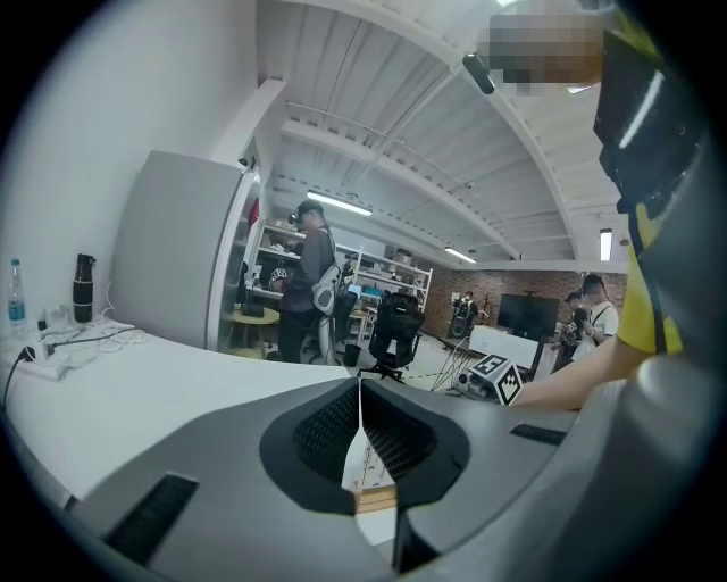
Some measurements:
Judging from the image, how far is the surface at (x=345, y=167) from the surface at (x=353, y=299)? Answer in m. No need to be exact. Return JSON.

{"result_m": 2.1}

Compute the depth of the surface at (x=326, y=160) in camera coordinates. Answer in m. No need to be exact. Return JSON.

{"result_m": 2.3}

Are the camera and the surface at (x=223, y=159) separated by more than 2 metres? Return JSON.

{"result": false}

Depth estimate for the surface at (x=410, y=160), please. Answer in m. No need to be exact. Return JSON.

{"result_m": 2.0}

closest to cam between the surface at (x=353, y=299) and the surface at (x=223, y=313)? Return JSON.

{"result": "surface at (x=223, y=313)"}

Can you measure the surface at (x=410, y=160) to the surface at (x=462, y=169)? Answer in m. No need to be exact. Return JSON.

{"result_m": 0.7}

